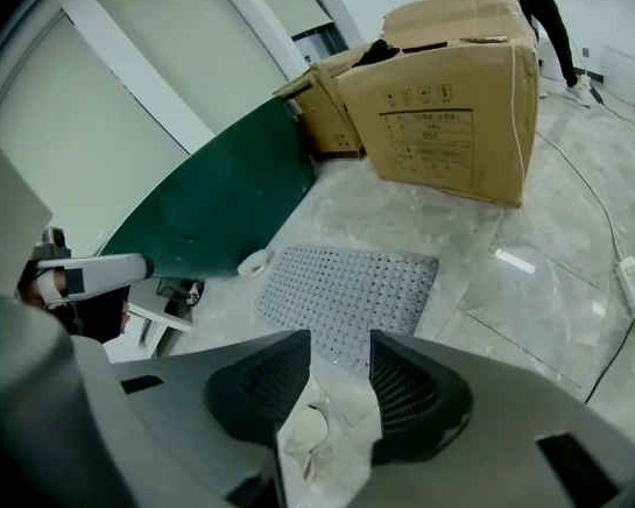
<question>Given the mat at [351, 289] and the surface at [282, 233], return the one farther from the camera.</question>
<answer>surface at [282, 233]</answer>
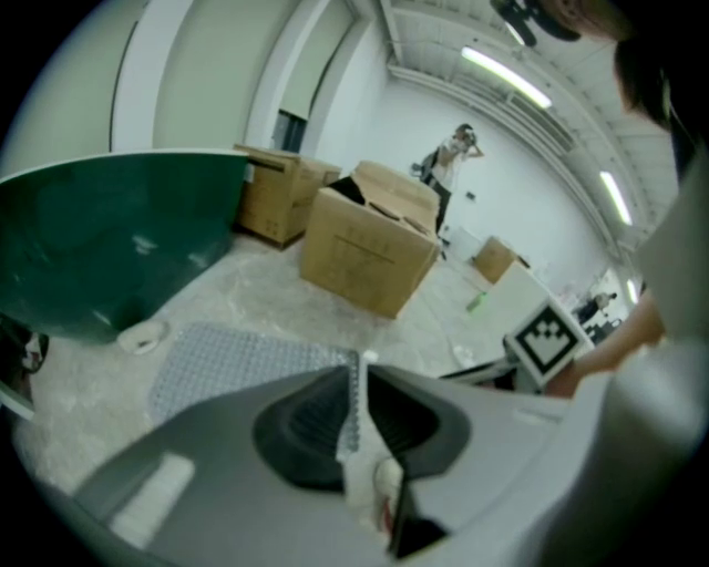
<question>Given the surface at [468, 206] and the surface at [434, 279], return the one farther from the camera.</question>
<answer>surface at [468, 206]</answer>
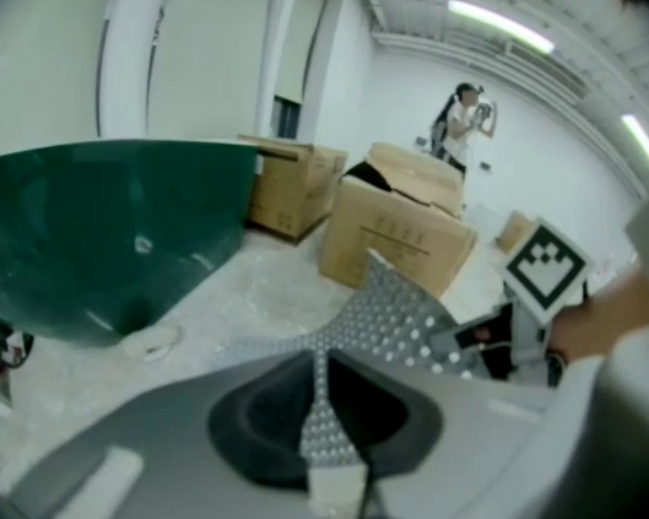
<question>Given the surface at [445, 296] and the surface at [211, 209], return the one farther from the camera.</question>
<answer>surface at [445, 296]</answer>
